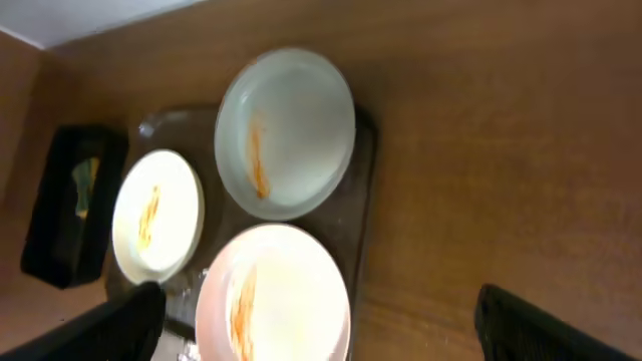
Distance between end-effector fingertips and the plate at (x=282, y=271)?
A. 272 millimetres
B. 545 millimetres
Answer: A
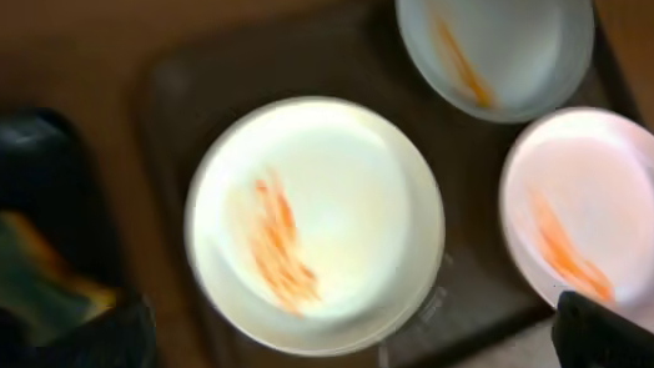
Distance between end-effector fingertips and the black tray at (x=6, y=149)?
A. 453 millimetres
B. 675 millimetres
C. 304 millimetres
D. 204 millimetres
Answer: C
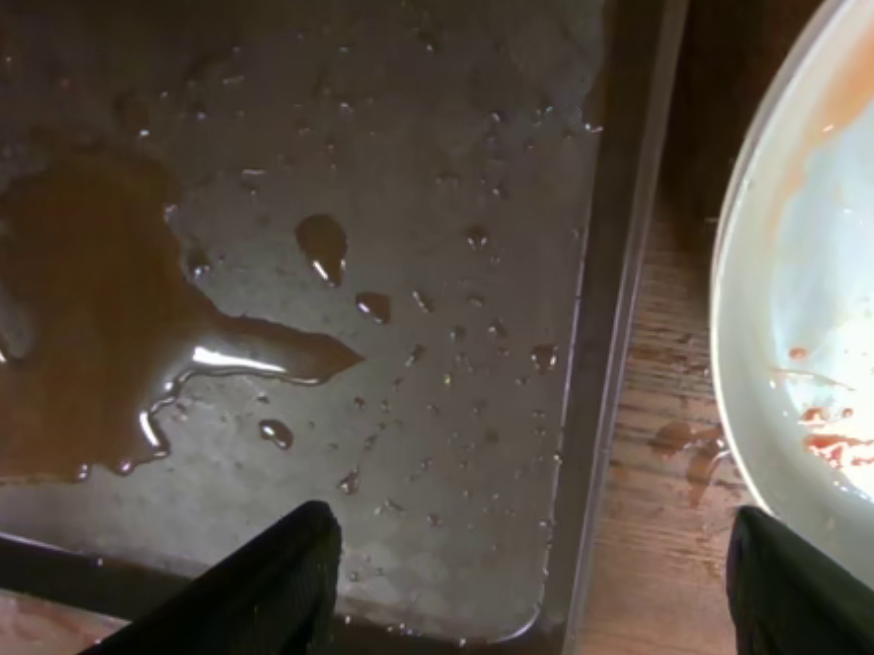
Distance between end-effector fingertips and the brownish puddle at (x=81, y=324)?
A. 181 millimetres
B. 128 millimetres
Answer: A
